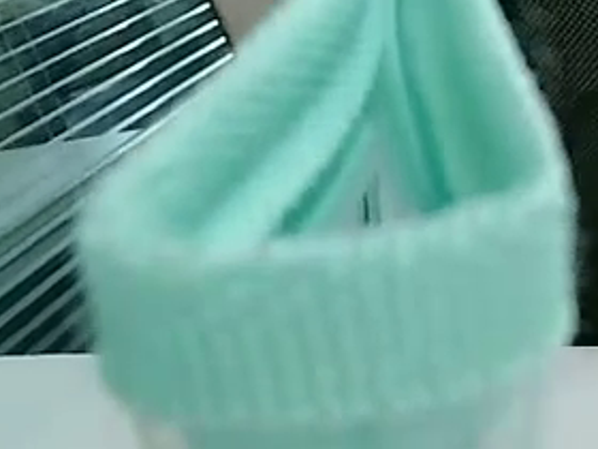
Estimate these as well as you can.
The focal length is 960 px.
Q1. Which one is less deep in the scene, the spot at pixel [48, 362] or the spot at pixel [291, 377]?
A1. Between the spot at pixel [48, 362] and the spot at pixel [291, 377], the one more in the foreground is the spot at pixel [291, 377].

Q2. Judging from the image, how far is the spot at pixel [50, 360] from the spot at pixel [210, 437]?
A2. Between the spot at pixel [50, 360] and the spot at pixel [210, 437], the distance is 22.9 inches.

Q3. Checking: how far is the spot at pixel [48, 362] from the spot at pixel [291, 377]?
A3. The real-world distance between the spot at pixel [48, 362] and the spot at pixel [291, 377] is approximately 22.9 inches.

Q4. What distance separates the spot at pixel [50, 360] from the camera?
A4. The photo places the spot at pixel [50, 360] at a depth of 24.8 inches.

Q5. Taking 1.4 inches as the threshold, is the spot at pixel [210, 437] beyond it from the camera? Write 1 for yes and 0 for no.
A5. 1

